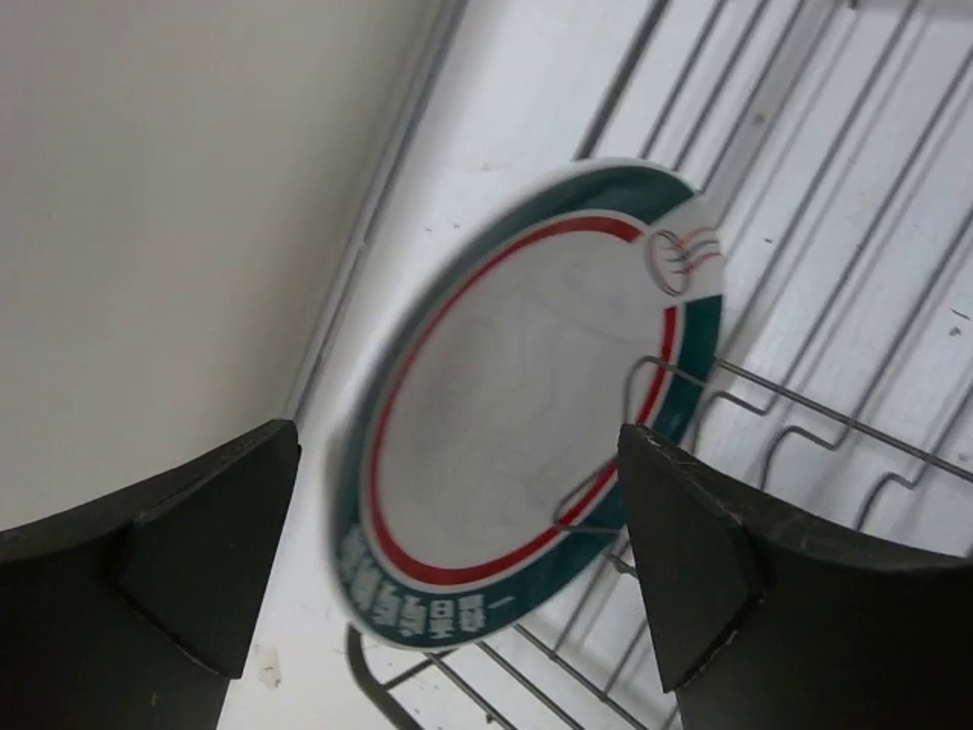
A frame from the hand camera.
* **the glossy round teal-and-red-rimmed white plate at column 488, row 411 lateral position vs fingertips:** 1.0 cm to the right.
* **the rack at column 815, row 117 horizontal offset from tool tip:** 17.4 cm to the right.
* **the glossy round teal-and-red-rimmed white plate forward offset from the jaw tips along the approach axis:** 4.2 cm.
